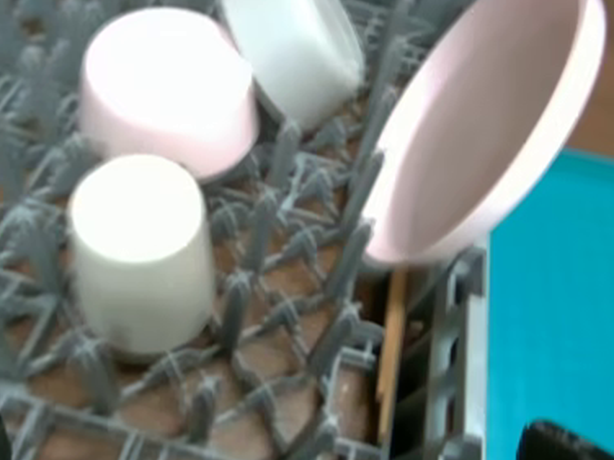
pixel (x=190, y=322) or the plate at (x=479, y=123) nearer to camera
pixel (x=190, y=322)
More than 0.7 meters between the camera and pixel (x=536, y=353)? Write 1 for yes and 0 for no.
0
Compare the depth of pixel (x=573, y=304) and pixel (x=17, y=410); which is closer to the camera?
pixel (x=17, y=410)
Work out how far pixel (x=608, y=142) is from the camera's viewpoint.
0.50 meters
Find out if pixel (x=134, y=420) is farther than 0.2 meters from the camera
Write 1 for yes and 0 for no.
1
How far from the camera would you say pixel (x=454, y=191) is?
0.32 meters
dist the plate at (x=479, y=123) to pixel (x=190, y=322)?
0.21 meters
